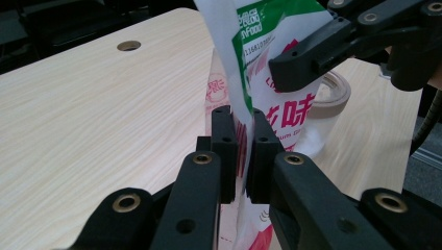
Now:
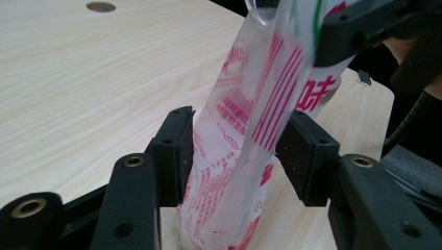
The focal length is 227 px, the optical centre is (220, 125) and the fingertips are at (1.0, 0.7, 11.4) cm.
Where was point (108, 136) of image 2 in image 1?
[151, 165]
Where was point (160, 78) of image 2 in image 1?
[187, 105]
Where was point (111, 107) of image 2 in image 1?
[150, 139]
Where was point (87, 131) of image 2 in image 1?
[134, 163]
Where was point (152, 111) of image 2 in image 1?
[184, 138]
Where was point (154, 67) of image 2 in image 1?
[181, 95]
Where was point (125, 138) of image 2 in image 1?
[165, 164]
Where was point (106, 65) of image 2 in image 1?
[141, 100]
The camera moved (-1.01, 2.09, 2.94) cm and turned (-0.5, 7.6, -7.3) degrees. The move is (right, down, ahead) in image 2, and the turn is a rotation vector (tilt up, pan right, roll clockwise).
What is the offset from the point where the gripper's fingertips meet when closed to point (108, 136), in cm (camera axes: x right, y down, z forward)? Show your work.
Match in image 1: (151, 165)
Lens distortion: small
Without the rotation = (151, 165) rotated by (0.5, -7.6, 7.3) degrees = (112, 153)
Disparity in y = 153 - 136 = 17 px
Pixels from centre = 153 - 125 = 28 px
Depth = (focal length * move down - pixels from centre * move ahead) / disparity = (227 * 2.09 - 28 * 2.94) / 17 = (474.43 - 82.32) / 17 = 392.11 / 17 = 23.1 cm
Right of the camera = (x - centre x) * depth / focal length = (108 - 220) * 23.1 / 227 = -11.4 cm
Down from the camera = (y - centre y) * depth / focal length = (136 - 125) * 23.1 / 227 = 1.1 cm
From the fingertips = (right, down, depth) - fingertips = (-11.4, 1.1, 23.1) - (1.0, 0.7, 11.4) = (-12.4, 0.4, 11.7) cm
Would closing now pinch that exact spot? no
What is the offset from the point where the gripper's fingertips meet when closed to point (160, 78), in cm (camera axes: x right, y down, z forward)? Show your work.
Match in image 1: (187, 105)
Lens distortion: small
Without the rotation = (187, 105) rotated by (0.5, -7.6, 7.3) degrees = (159, 96)
Disparity in y = 96 - 78 = 18 px
Pixels from centre = 96 - 125 = -29 px
Depth = (focal length * move down - pixels from centre * move ahead) / disparity = (227 * 2.09 - (-29) * 2.94) / 18 = (474.43 - (-85.26)) / 18 = 559.69 / 18 = 31.1 cm
Right of the camera: about -8.4 cm
Down from the camera: about -6.4 cm
From the fingertips = (right, down, depth) - fingertips = (-8.4, -6.4, 31.1) - (1.0, 0.7, 11.4) = (-9.4, -7.1, 19.7) cm
Would closing now pinch that exact spot? no
